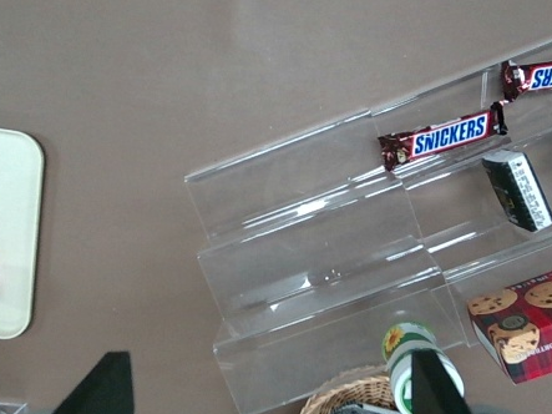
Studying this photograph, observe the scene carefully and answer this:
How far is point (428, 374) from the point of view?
4.87 inches

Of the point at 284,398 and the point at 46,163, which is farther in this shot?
the point at 46,163

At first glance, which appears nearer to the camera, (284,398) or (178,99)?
(284,398)

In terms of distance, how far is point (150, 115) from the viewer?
0.586 metres

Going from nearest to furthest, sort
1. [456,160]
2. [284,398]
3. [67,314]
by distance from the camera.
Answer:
[284,398] < [456,160] < [67,314]

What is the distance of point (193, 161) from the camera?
59.1 centimetres

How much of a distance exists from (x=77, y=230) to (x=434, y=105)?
1.473 ft

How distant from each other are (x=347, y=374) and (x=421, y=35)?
39.3 cm

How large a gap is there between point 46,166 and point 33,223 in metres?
0.072

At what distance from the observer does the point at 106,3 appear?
0.570 metres

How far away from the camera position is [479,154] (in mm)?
539

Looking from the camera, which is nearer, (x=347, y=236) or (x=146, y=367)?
(x=347, y=236)

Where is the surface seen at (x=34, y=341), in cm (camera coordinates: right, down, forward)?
(-29.8, 16.5, 64.6)

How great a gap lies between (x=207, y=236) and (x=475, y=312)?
311mm

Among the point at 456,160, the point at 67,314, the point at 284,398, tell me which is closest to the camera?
the point at 284,398

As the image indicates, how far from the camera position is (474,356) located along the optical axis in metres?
0.598

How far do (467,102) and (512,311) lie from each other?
0.249 m

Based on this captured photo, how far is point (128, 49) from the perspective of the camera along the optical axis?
1.889 ft

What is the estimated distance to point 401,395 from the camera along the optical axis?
348mm

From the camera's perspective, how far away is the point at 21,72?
1.944ft

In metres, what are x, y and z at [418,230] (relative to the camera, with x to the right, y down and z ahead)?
(0.154, 0.025, 0.530)

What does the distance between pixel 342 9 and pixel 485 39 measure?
0.548 ft

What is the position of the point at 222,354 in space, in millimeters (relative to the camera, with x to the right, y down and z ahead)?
(-53, 147, 506)
